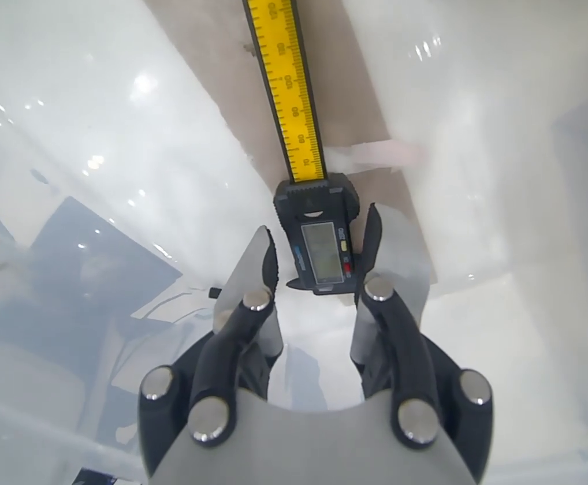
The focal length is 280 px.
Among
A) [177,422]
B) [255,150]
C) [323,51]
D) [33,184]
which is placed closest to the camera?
[177,422]

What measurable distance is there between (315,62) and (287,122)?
0.91 inches

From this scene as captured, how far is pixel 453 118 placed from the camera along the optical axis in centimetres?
9.9

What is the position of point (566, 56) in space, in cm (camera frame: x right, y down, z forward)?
(9.5, -6.5, 8.0)

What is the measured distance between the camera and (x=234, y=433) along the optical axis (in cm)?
5.9

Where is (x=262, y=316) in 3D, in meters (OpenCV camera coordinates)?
(-0.009, 0.022, 0.084)

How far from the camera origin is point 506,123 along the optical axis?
0.321ft

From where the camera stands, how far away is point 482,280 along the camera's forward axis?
0.156m

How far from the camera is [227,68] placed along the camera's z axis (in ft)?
0.324

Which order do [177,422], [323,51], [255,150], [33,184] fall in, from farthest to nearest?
[33,184] > [255,150] > [323,51] > [177,422]

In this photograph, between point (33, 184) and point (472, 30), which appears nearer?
point (472, 30)

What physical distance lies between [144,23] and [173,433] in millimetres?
125

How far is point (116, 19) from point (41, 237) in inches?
5.42

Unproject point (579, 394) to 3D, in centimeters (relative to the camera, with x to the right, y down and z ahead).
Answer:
(30.4, 16.4, 25.5)

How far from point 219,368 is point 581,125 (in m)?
0.156

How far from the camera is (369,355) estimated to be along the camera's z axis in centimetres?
8.3

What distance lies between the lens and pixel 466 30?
0.081 meters

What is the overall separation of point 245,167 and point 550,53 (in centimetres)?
12.3

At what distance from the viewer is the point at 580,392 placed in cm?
25.3

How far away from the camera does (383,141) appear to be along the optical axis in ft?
0.357

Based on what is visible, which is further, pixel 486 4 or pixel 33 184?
pixel 33 184

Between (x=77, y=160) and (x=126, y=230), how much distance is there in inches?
1.65

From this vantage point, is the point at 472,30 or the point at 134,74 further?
the point at 134,74
